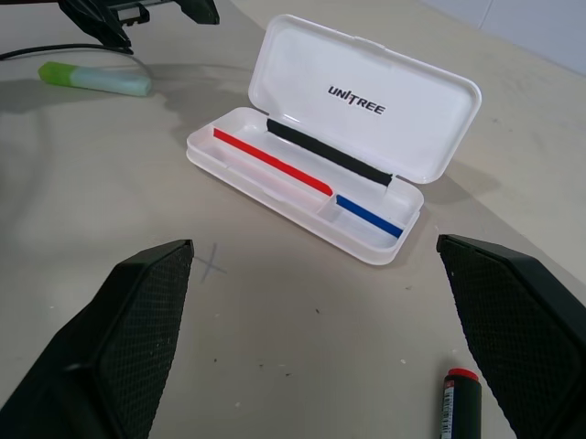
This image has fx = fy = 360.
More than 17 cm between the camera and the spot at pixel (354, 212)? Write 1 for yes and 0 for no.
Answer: 1
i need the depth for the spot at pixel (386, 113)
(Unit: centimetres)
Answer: 29.1 cm
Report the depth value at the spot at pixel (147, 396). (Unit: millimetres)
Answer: 70 mm
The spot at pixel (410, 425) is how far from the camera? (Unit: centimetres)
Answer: 19.0 cm
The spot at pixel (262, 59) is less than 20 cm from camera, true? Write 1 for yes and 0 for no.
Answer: 0
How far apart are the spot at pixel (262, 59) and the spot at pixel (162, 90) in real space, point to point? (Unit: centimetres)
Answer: 13.3 cm
